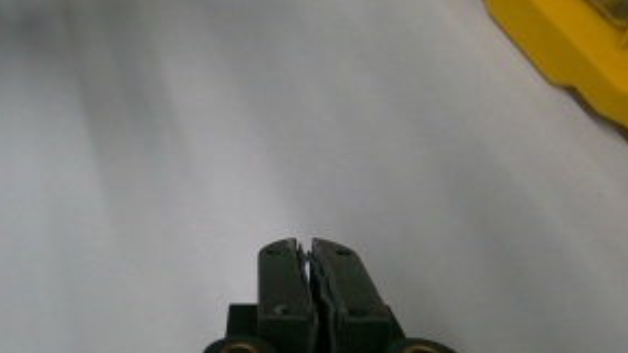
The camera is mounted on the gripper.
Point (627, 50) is 2.5 cm above the table.
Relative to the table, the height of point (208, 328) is 0.0 cm.
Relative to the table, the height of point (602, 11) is 2.7 cm.
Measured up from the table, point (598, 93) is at 1.5 cm.
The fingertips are 6.7 cm off the table.
